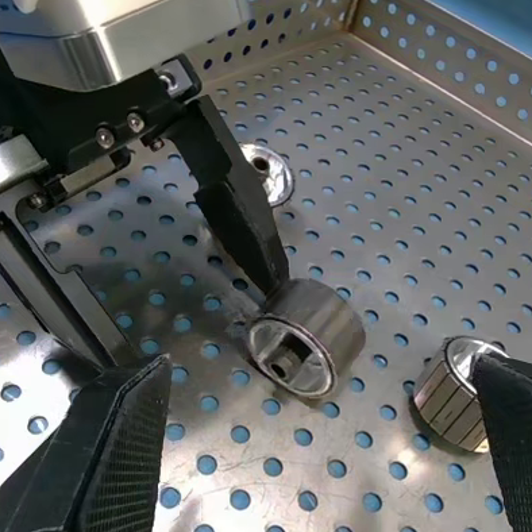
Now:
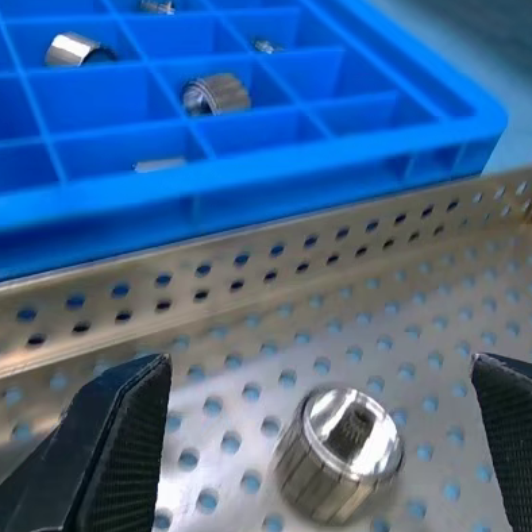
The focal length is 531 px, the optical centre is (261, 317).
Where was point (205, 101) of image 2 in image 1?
out of view
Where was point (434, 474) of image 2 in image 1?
[314, 181]
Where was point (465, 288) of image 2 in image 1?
[309, 77]
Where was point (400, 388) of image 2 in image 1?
[279, 139]
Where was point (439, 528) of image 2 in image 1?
[324, 206]
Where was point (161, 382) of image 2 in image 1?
on the gripper
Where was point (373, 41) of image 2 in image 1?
out of view
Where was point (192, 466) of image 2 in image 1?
[151, 201]
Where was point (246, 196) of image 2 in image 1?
hidden
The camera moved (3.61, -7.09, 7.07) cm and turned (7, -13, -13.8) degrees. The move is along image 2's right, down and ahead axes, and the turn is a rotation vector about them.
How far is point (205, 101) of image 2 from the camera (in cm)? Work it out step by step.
In image 1: out of view, so can't triangulate
Depth ≈ 24.6 cm
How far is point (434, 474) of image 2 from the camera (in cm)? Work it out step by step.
In image 1: (314, 181)
Lens distortion: small
Corrected for the turn = (314, 181) rotated by (-7, 13, 13.8) degrees = (462, 274)
Parallax in y = 274 − 474 = -200 px
Pixels from centre = 274 − 317 = -43 px
Depth = (focal length × move down − pixels from centre × move ahead) ÷ parallax = (531 × (-7.09) − (-43) × 7.07) ÷ (-200) = (-3764.79 − (-304.01)) ÷ (-200) = -3460.78 ÷ (-200) = 17.3 cm
